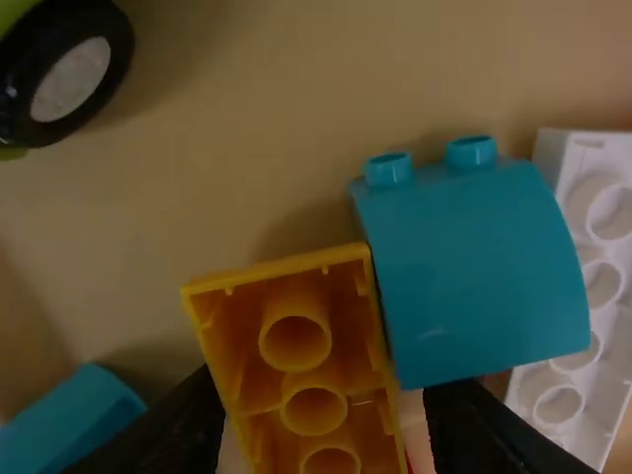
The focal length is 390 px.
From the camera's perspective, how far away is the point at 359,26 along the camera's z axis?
0.237 feet

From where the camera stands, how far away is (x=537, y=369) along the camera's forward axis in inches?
3.44

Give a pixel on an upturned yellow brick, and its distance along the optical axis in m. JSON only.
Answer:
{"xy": [294, 341], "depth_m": 0.073}

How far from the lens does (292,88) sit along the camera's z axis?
0.075 metres

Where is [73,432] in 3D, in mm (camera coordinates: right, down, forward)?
(-49, 38, 75)

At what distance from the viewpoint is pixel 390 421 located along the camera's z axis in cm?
7.7

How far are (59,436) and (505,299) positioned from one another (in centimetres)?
8.7

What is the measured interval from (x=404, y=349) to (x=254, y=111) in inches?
2.08

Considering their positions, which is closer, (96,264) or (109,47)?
(109,47)

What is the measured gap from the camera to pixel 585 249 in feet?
0.255

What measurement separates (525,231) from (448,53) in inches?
1.49

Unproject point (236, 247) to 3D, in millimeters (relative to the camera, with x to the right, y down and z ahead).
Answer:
(-20, 1, 86)

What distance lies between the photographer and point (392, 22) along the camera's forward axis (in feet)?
0.238

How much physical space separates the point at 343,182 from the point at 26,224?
0.068 metres

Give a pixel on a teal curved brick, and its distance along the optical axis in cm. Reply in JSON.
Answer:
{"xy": [475, 266], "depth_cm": 6.4}

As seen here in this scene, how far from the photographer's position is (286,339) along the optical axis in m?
0.073

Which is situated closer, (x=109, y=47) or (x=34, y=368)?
(x=109, y=47)

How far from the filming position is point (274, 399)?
74mm

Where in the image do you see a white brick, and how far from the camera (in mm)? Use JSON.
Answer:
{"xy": [578, 396], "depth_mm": 90}

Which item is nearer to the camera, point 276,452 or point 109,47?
point 109,47
